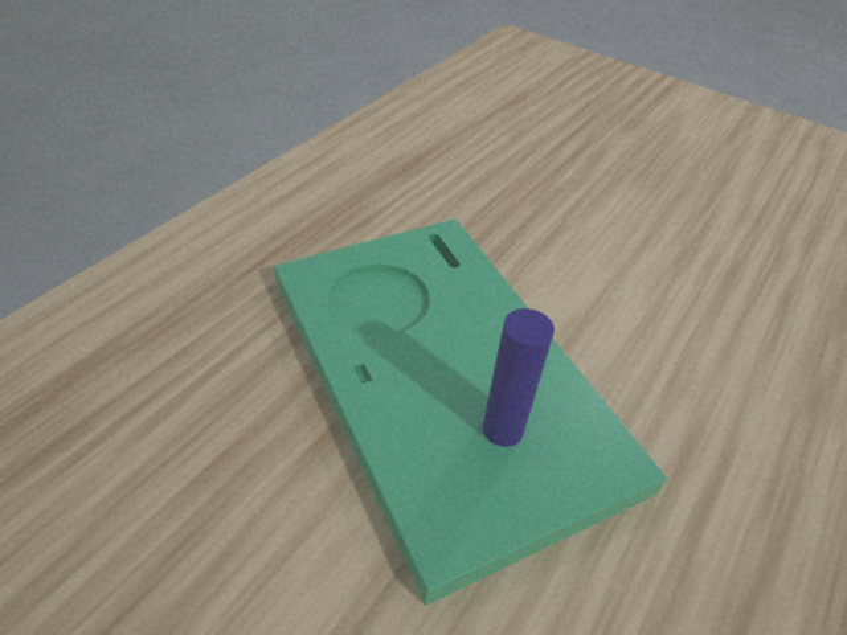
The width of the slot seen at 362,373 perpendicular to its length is 0.2 inches.
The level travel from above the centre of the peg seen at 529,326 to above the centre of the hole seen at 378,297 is 3.5 inches.
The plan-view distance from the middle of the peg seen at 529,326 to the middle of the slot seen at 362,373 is 2.5 inches.
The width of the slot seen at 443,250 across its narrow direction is 0.2 inches.
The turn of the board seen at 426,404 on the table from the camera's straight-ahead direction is 29 degrees.
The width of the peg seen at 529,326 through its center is 0.7 inches.
